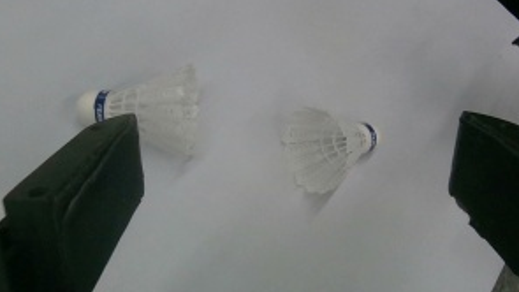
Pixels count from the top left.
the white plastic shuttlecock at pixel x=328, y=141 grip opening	6 centimetres
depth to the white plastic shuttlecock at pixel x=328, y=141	32 centimetres
